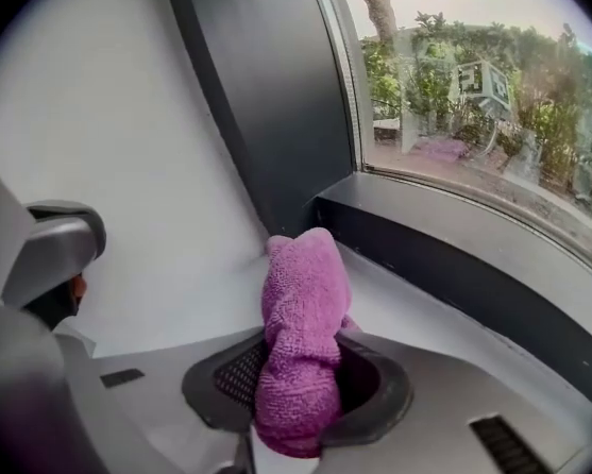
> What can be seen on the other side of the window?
Green plants and a tree trunk are outside the window.
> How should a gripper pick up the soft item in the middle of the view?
Pinch a fold gently, then lift
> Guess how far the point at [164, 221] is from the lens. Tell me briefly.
About 119 millimeters from the camera.
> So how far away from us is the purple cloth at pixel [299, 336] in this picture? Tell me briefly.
Approximately 62 millimeters.
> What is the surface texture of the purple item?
Fuzzy, like terry cloth
